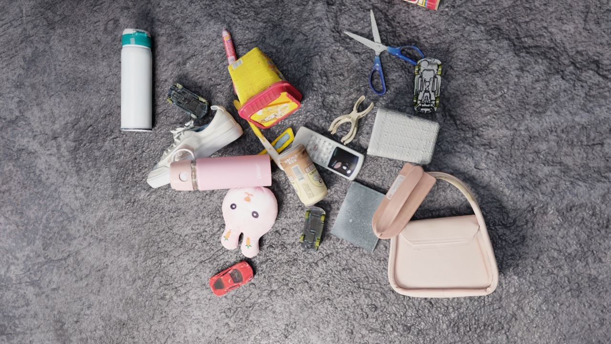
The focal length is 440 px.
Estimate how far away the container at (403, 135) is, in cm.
81.9
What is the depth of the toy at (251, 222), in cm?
92.7
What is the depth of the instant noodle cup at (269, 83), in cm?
87.9
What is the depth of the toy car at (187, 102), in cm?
95.9
